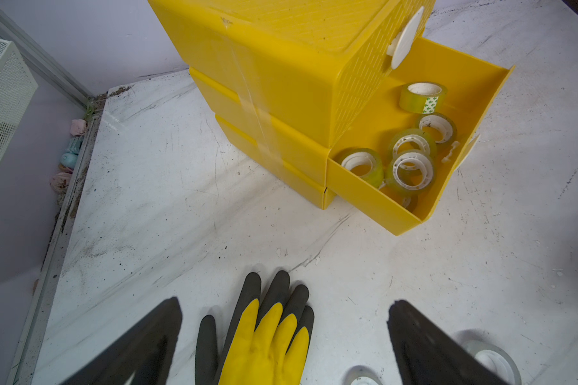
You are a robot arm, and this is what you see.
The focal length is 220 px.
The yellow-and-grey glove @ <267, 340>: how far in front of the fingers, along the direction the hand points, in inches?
3.4 inches
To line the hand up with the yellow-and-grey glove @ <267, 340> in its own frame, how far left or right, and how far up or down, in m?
left 0.022 meters, down 0.167 meters
